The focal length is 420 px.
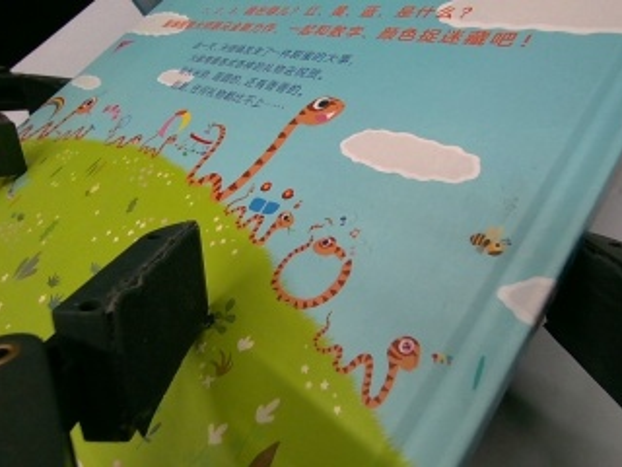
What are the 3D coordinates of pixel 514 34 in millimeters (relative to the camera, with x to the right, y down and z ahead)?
(56, -55, 111)

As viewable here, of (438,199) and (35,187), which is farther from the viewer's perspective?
(35,187)

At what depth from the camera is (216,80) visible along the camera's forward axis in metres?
0.18

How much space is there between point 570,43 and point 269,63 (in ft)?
0.38

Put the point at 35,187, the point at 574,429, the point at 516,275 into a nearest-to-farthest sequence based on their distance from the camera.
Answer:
1. the point at 516,275
2. the point at 574,429
3. the point at 35,187

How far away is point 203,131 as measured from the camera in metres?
0.17

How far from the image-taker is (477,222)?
8.3cm

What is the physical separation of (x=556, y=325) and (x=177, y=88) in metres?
0.18

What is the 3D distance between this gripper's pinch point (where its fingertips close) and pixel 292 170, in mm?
34

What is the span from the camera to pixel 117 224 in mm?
153

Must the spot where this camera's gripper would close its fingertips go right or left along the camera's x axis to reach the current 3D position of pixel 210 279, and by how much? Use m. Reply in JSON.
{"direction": "left", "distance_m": 0.041}

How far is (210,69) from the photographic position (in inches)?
7.57

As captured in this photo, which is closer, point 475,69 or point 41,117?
point 475,69

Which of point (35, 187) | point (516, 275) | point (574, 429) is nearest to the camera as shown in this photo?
point (516, 275)

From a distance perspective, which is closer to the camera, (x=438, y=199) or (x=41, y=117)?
(x=438, y=199)

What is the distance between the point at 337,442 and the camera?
72 millimetres

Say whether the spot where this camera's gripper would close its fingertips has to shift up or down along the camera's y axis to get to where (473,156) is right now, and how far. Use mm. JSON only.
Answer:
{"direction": "up", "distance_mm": 24}

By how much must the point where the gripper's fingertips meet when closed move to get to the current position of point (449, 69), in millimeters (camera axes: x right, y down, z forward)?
(22, -53, 5)

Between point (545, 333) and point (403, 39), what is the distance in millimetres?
104

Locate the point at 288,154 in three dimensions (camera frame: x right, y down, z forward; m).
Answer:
(-0.007, -0.024, 0.129)

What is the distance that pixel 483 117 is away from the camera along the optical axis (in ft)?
0.32

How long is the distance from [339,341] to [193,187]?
0.08 metres

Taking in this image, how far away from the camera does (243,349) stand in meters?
0.09

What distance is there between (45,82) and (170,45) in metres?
0.08

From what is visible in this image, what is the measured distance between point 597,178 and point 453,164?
28 millimetres

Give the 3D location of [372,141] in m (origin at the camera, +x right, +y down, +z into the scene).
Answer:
(0.016, -0.025, 0.112)

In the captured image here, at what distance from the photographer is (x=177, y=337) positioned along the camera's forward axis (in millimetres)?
85
